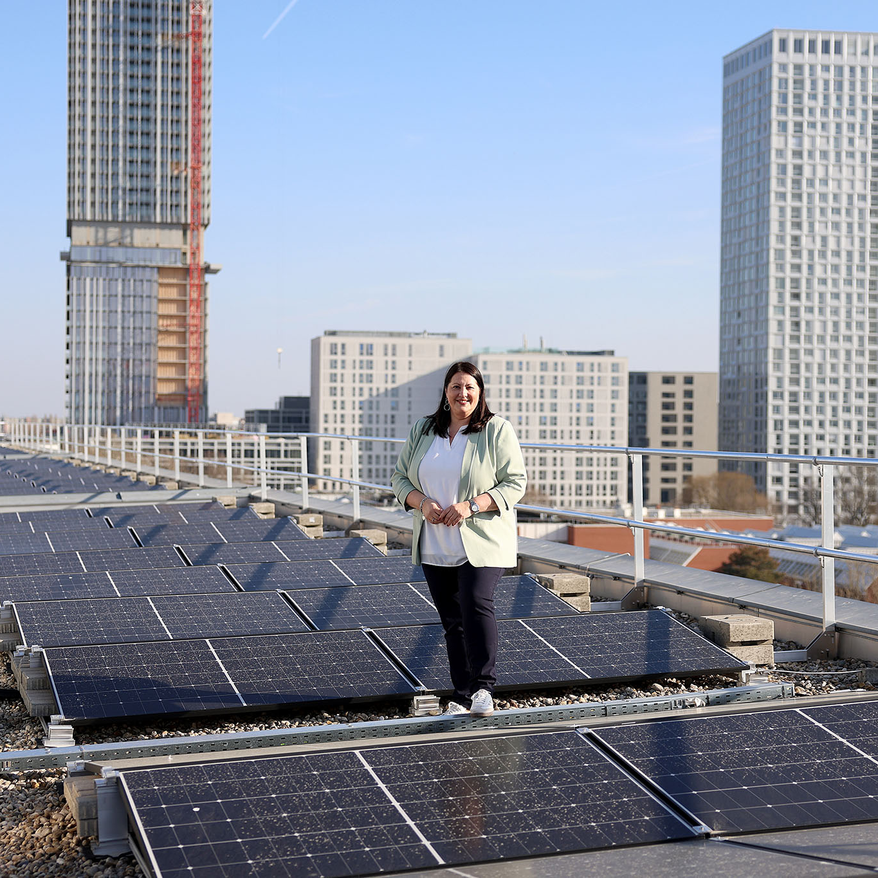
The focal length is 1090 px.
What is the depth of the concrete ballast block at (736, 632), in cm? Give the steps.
Edge pixels: (700, 629), (774, 625)
Real size ≈ 35.8 cm
Size in the image = √((774 - 700)² + (629 - 625)²) = 74 px
Depth = focal length × real size / size in the image = 1090 × 35.8 / 74 = 527.3 cm
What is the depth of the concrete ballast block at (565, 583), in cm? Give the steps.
Edge pixels: (538, 582), (590, 581)
Real size ≈ 31.0 cm
Size in the image = √((590 - 538)² + (582 - 581)²) = 52 px
Depth = focal length × real size / size in the image = 1090 × 31.0 / 52 = 649.8 cm
